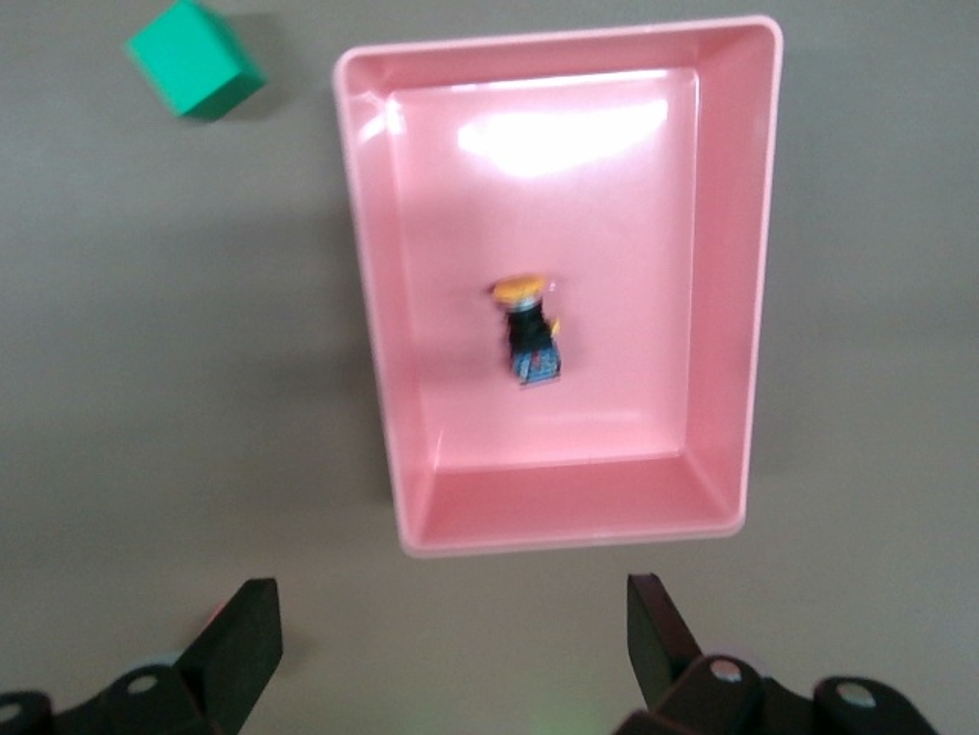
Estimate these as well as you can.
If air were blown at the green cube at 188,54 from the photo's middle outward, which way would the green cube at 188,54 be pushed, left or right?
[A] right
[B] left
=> B
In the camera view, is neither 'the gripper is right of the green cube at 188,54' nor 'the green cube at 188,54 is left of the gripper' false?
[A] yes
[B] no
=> A
